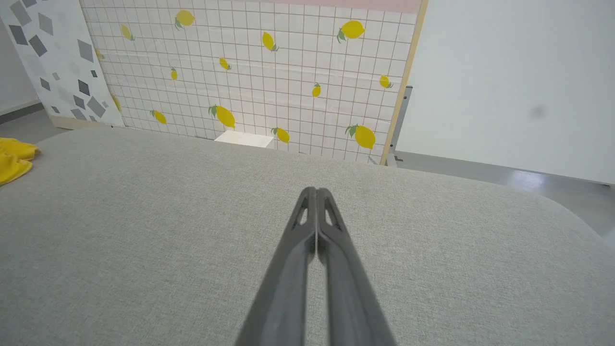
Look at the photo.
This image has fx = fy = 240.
Q: Would you say the spot at [357, 24] sits under 100 centimetres away from the camera?
A: yes
Q: What's nearer the camera in this picture, the spot at [548, 191] or the spot at [46, 108]?
A: the spot at [548, 191]
Q: Estimate the camera's range to the spot at [135, 158].
A: approx. 40.7 centimetres
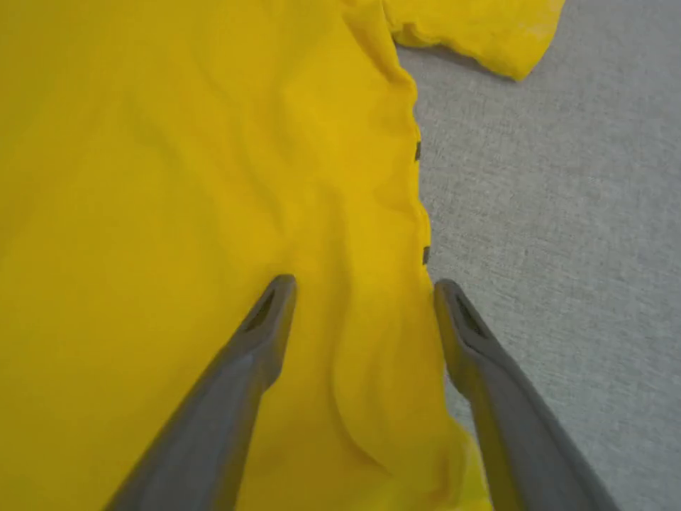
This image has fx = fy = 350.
Q: Would you say the spot at [578, 133] sits under 30 centimetres away from the camera?
A: yes
Q: What's nearer the camera in this picture, the spot at [36, 73] or the spot at [54, 339]?
A: the spot at [54, 339]
Q: Estimate the camera's range to the spot at [371, 137].
A: approx. 12.6 centimetres
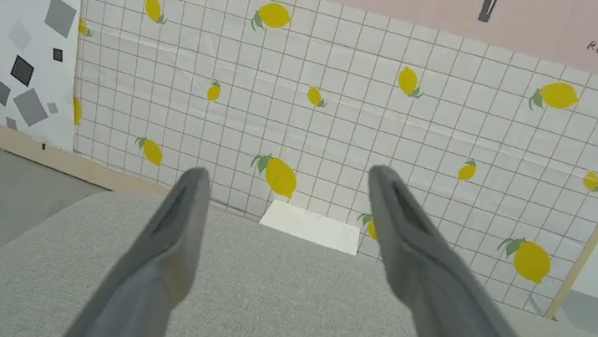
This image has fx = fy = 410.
Q: Would you say the spot at [521, 254] sits under 200 centimetres away from the camera?
A: yes
Q: What's nearer the camera in this picture, the spot at [323, 225] or the spot at [104, 225]?
A: the spot at [104, 225]
Q: Estimate the camera's range to the spot at [12, 108].
A: approx. 105.6 centimetres
